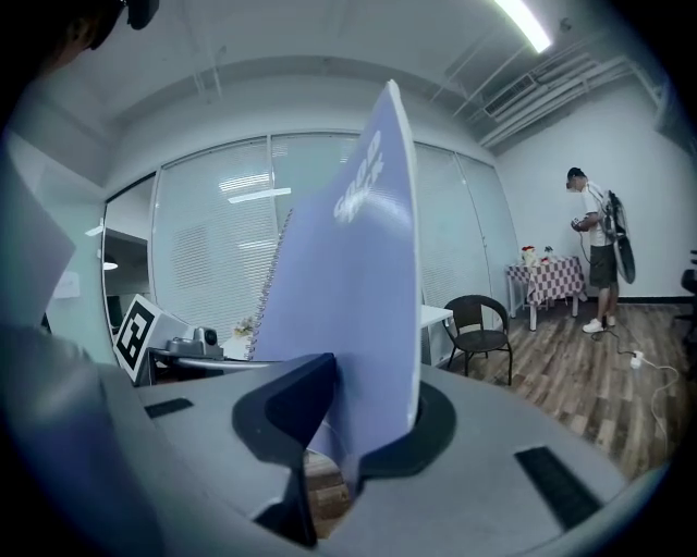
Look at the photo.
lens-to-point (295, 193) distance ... 115.2 cm
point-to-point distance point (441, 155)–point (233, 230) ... 235.7 cm
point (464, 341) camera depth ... 106.8 cm
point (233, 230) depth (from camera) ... 103.4 cm
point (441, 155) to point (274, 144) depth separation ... 47.2 cm
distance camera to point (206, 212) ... 98.2 cm
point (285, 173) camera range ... 113.9 cm
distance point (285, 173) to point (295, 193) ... 20.3 cm
